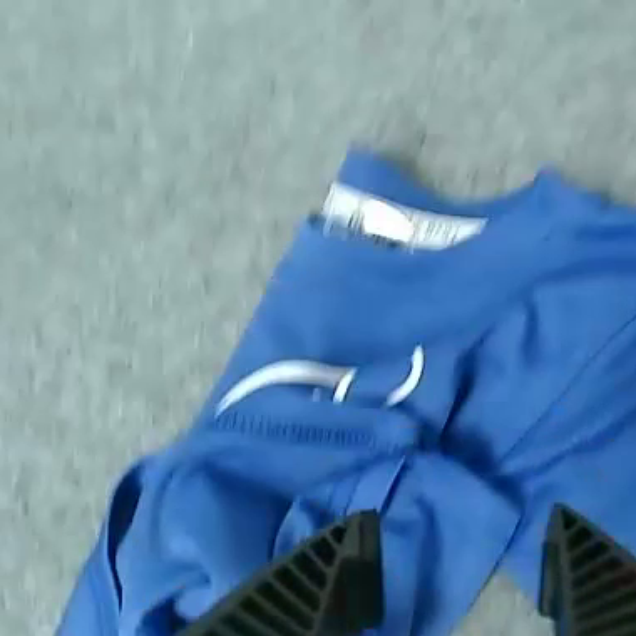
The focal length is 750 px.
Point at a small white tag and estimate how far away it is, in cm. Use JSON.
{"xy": [353, 210], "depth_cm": 28.3}
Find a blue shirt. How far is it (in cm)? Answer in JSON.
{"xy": [581, 355], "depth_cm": 26.0}
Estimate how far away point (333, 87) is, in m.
0.325
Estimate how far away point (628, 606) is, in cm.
10.1
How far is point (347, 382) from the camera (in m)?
0.244
